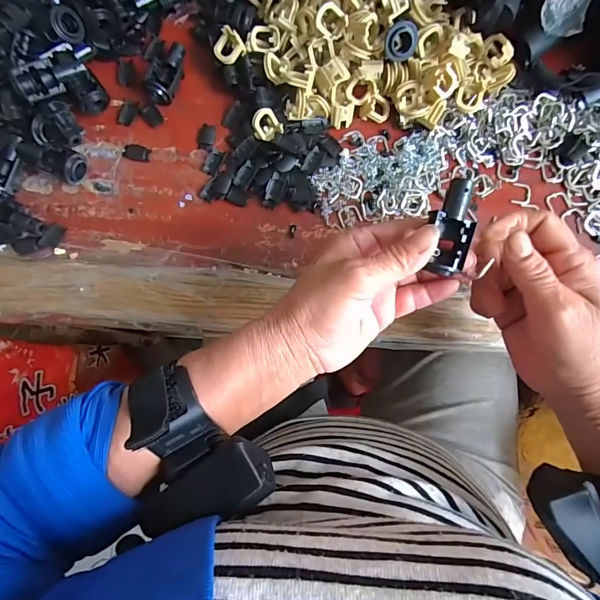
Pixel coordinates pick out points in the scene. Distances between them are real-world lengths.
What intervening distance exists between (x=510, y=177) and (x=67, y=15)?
401 millimetres

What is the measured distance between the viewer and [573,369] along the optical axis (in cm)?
21.5

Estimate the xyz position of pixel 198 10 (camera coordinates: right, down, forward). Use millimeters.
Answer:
(-95, -270, 365)

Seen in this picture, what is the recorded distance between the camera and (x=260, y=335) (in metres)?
0.216

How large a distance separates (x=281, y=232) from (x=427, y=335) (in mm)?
148

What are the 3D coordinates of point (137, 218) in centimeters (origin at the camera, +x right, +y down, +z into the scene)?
(-14.1, -7.1, 33.9)

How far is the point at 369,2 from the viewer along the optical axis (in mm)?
321

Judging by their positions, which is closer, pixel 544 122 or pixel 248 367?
pixel 248 367

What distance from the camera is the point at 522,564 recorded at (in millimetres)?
159

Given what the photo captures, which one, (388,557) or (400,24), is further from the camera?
(400,24)

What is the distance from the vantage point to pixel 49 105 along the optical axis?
329 mm

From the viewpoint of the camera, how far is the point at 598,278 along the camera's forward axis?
215mm

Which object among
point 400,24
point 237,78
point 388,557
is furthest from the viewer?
point 237,78

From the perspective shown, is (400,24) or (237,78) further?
(237,78)

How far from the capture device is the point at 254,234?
336 mm

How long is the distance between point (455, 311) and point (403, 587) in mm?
211

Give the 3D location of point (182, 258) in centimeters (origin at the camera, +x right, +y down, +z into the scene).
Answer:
(-10.0, -3.6, 33.3)

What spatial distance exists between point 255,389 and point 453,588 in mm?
124

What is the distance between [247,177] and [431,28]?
189 mm

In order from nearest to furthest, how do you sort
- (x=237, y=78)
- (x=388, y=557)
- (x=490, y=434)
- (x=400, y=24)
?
(x=388, y=557) → (x=400, y=24) → (x=237, y=78) → (x=490, y=434)

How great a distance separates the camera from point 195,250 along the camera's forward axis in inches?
13.15

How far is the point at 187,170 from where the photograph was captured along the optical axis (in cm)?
34.5

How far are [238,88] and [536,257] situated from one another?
27.7 cm
